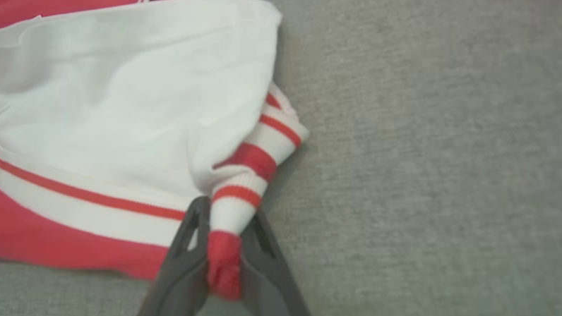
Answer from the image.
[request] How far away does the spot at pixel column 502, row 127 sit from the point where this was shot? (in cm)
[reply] Around 11.8 cm.
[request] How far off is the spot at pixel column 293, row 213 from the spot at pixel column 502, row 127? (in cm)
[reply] I get 6.9 cm.
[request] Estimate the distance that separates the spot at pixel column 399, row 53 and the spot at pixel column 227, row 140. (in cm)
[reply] Approximately 7.5 cm.
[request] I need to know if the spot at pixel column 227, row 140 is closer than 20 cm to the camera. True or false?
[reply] True.
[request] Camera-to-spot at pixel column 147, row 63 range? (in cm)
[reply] It's 14.4 cm away.
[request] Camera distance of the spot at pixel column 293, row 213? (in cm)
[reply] Close to 11.4 cm.
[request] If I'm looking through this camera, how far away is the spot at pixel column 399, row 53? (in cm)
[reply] I'd say 14.0 cm.
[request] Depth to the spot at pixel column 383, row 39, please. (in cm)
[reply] That's 14.4 cm.
